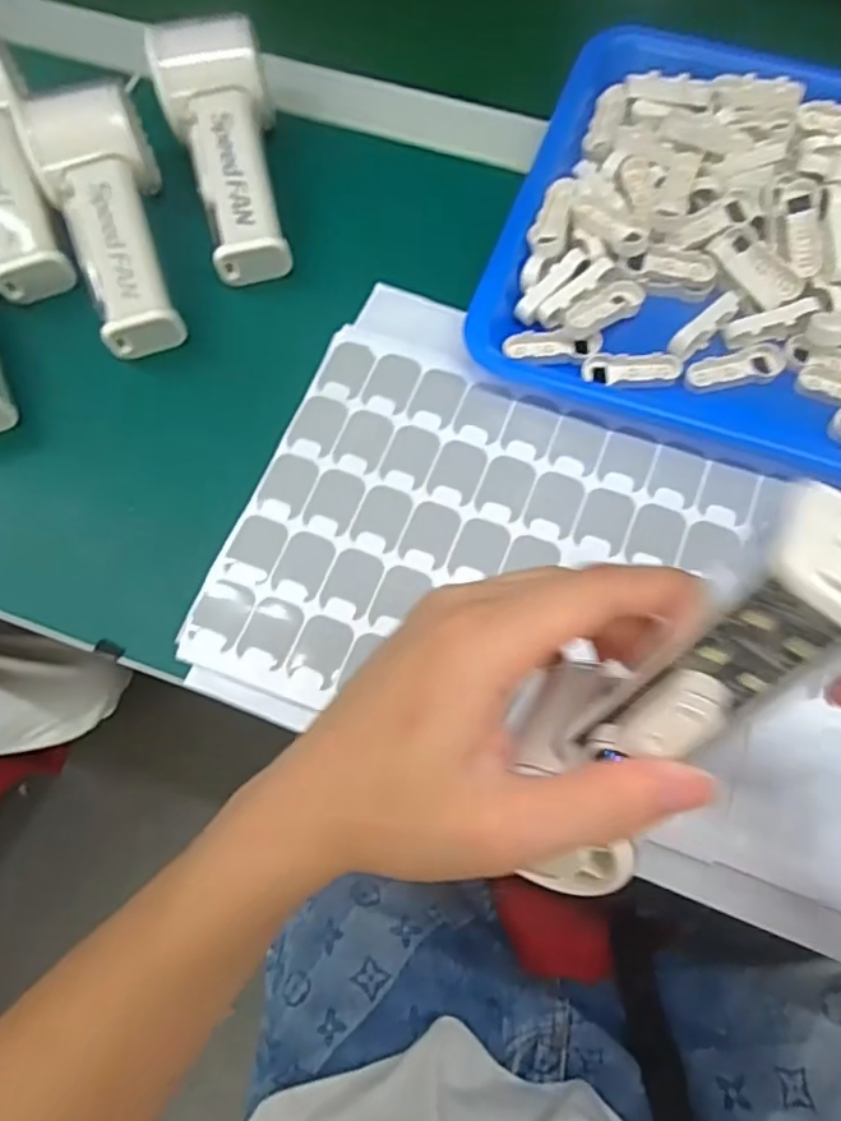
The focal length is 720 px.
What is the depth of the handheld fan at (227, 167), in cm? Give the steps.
Edges: (193, 19), (254, 284)
Actual size ≈ 15.4 cm
Size in pixels = √((254 − 193)² + (284 − 19)²) = 272 px
Distance = focal length × actual size / size in pixels = 720 × 15.4 / 272 = 40.8 cm
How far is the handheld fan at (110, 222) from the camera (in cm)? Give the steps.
Edges: (63, 90), (167, 350)
Actual size ≈ 15.6 cm
Size in pixels = √((167 − 63)² + (350 − 90)²) = 280 px
Distance = focal length × actual size / size in pixels = 720 × 15.6 / 280 = 40.1 cm
